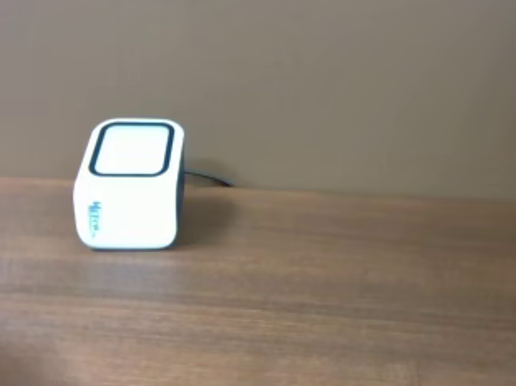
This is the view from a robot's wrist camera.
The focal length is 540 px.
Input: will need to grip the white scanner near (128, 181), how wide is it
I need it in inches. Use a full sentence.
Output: Side to side, the width of the white scanner near (128, 181) is about 3.7 in.
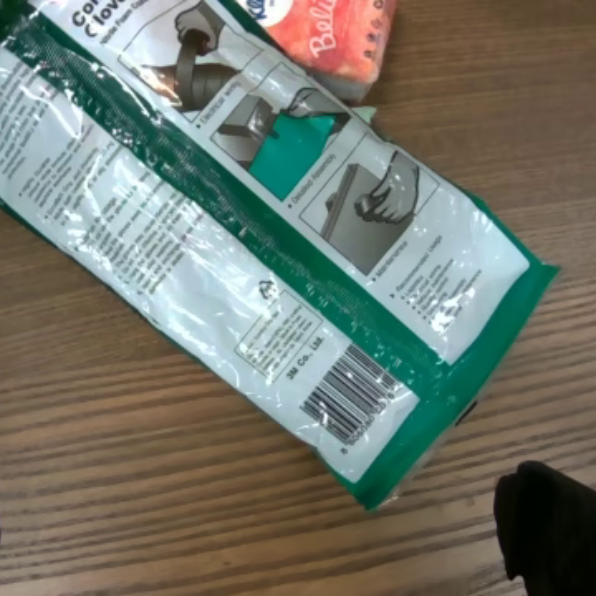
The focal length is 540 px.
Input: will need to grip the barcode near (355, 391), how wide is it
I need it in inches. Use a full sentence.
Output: Side to side, the width of the barcode near (355, 391) is about 1.4 in.
